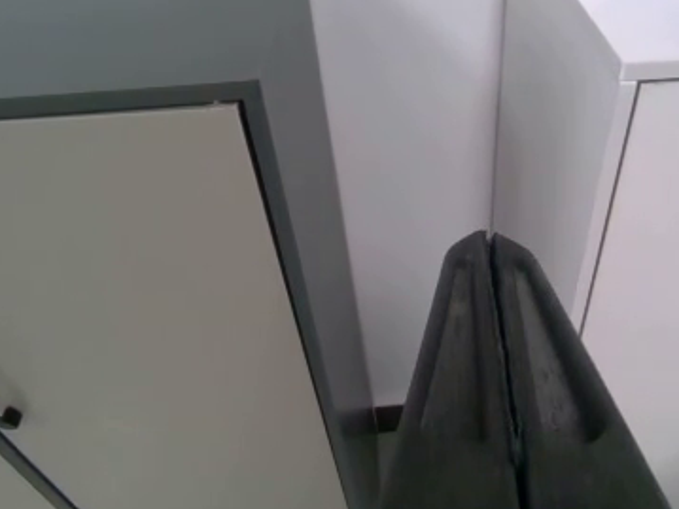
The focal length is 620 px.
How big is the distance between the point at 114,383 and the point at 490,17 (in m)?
0.417

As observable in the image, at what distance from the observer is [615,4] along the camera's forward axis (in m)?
0.310

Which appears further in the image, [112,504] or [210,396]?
[112,504]

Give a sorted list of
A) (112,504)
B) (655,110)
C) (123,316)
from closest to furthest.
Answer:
(655,110), (123,316), (112,504)

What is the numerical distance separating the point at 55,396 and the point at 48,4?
9.87 inches

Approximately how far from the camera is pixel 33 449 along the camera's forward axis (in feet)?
1.675

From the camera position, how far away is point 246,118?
0.301 meters

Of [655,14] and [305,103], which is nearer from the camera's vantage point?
[655,14]

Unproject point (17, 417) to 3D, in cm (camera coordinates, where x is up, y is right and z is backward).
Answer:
(-11.5, -22.1, -47.2)

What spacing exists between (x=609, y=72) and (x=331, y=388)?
0.277 metres

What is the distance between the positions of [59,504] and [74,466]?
7.4 centimetres

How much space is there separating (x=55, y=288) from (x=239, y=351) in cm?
10.8

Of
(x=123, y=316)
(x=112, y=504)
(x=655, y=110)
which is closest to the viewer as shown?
(x=655, y=110)

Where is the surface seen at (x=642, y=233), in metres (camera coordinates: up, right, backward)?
(0.012, 0.172, -0.336)

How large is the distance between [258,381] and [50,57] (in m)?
0.226

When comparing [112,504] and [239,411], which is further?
[112,504]

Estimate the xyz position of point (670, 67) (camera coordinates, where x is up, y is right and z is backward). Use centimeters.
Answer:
(8.5, 14.8, -26.6)

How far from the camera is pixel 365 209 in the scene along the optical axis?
0.699m

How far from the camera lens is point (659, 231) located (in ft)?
1.100

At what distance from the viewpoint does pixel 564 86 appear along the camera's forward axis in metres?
0.367

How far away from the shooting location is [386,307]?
81.4 centimetres

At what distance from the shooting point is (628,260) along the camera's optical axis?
0.351 metres

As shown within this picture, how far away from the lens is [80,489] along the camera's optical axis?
21.94 inches
